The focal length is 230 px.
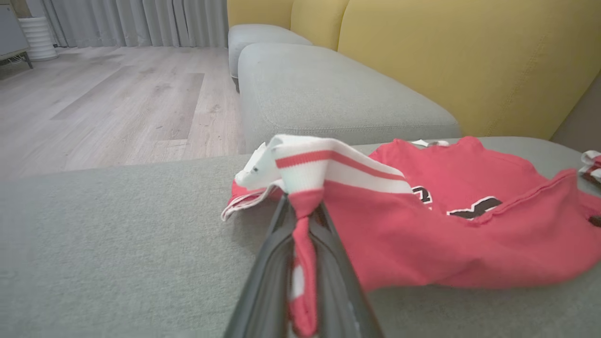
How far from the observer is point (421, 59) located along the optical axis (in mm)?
783

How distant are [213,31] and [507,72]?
10.775 feet

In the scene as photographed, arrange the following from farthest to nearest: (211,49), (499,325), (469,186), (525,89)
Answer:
(211,49)
(525,89)
(469,186)
(499,325)

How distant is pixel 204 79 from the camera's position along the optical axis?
1.815m

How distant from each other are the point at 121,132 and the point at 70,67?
155.1cm

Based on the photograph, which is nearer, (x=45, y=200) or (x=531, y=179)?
(x=45, y=200)

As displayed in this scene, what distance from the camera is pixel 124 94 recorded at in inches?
57.20

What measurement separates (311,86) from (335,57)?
50.9cm

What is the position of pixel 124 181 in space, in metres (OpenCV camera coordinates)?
(-0.205, 0.003, 0.262)

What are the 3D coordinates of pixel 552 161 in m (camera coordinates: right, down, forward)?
(0.434, -0.030, 0.372)

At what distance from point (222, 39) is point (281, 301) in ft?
11.780

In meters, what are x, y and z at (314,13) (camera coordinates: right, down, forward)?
(0.108, -1.213, 1.654)

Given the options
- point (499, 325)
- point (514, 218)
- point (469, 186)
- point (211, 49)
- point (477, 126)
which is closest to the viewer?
point (499, 325)

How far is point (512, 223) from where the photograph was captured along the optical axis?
0.683ft

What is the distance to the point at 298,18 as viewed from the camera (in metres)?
2.017

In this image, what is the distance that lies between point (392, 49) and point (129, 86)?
1.711 metres

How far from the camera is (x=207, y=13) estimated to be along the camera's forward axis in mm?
2755

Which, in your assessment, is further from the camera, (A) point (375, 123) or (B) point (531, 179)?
(A) point (375, 123)

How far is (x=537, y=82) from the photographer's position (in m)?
0.518

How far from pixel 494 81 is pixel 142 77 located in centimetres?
216.9

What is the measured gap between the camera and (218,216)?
217mm

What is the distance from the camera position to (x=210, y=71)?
200.9 cm

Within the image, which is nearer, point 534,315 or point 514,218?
point 534,315
